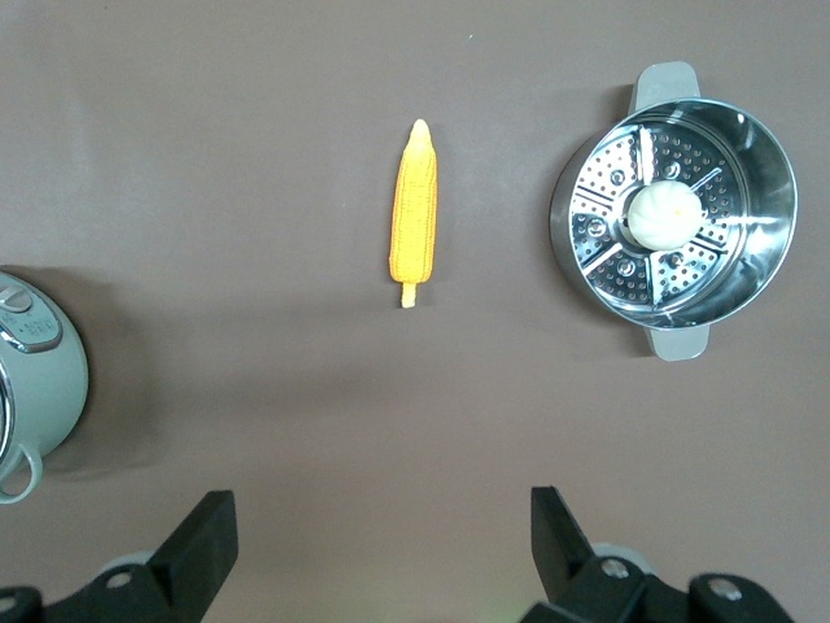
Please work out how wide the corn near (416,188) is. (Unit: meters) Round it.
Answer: 0.05 meters
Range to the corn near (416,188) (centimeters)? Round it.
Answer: 55 centimeters
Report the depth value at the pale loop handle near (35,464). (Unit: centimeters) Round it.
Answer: 52 centimeters
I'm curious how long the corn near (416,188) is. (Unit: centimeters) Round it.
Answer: 21 centimeters
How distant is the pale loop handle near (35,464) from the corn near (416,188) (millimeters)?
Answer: 496 millimeters
